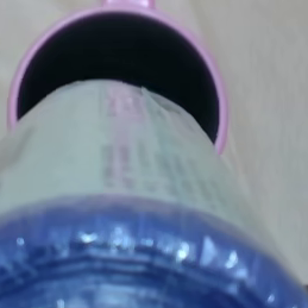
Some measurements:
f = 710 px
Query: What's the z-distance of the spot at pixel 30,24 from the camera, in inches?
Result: ~13.0 in
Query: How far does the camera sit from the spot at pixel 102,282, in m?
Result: ~0.073 m
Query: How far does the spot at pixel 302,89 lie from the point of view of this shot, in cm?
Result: ~34.7 cm
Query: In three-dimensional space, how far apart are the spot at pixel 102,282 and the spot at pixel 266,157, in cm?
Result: ~27.4 cm
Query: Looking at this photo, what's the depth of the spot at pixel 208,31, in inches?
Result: ~13.5 in
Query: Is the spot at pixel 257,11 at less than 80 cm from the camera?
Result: yep
